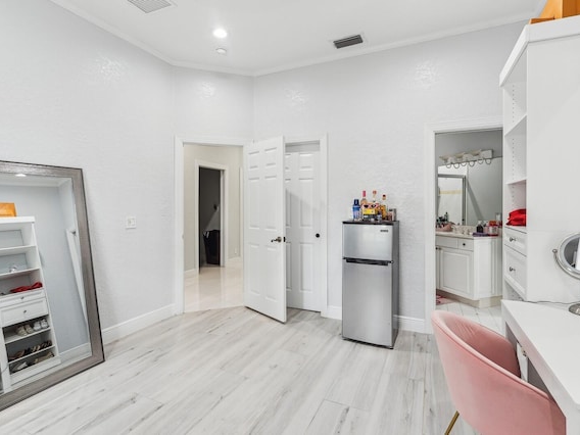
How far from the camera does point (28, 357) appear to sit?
2111 millimetres

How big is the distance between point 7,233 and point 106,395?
50.4 inches

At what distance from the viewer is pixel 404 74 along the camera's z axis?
10.1 feet

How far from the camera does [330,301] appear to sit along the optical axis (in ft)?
11.4

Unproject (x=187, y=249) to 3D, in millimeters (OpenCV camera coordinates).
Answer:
(-1796, 566, 5473)

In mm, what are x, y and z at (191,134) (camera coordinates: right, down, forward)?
(-1109, -936, 3520)

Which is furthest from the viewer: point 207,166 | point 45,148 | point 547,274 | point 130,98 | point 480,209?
point 207,166

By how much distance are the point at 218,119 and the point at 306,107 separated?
104 centimetres

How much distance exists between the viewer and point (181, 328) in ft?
10.3

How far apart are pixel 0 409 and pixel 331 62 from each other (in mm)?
3886

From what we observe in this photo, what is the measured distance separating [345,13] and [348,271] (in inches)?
88.0

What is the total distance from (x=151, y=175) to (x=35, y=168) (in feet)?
3.42

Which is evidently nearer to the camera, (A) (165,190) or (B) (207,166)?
(A) (165,190)

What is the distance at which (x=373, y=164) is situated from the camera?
10.5 ft

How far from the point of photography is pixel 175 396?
2.03 m

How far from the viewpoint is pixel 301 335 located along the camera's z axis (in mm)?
3009

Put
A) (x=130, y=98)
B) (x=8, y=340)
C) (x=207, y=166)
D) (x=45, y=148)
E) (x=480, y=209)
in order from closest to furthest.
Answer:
1. (x=8, y=340)
2. (x=45, y=148)
3. (x=130, y=98)
4. (x=480, y=209)
5. (x=207, y=166)

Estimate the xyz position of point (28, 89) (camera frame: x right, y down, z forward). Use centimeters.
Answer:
(-190, -93, 227)

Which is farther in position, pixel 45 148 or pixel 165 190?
pixel 165 190

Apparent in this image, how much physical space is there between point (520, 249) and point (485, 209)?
286cm

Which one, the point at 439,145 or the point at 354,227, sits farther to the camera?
the point at 439,145

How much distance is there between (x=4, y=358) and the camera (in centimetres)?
198

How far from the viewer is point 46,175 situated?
2.36 m
